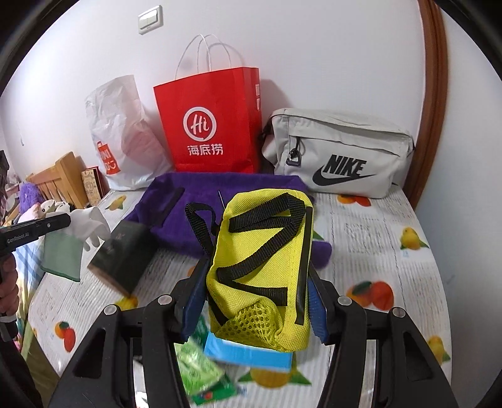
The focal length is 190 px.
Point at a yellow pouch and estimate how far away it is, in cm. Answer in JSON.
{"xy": [257, 275], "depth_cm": 10.7}
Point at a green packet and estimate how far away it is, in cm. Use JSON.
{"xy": [199, 373], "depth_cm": 14.7}
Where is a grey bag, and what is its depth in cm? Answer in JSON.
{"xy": [342, 153], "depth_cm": 35.5}
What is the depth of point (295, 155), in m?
0.396
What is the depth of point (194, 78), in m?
0.320
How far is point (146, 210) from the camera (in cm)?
37.3
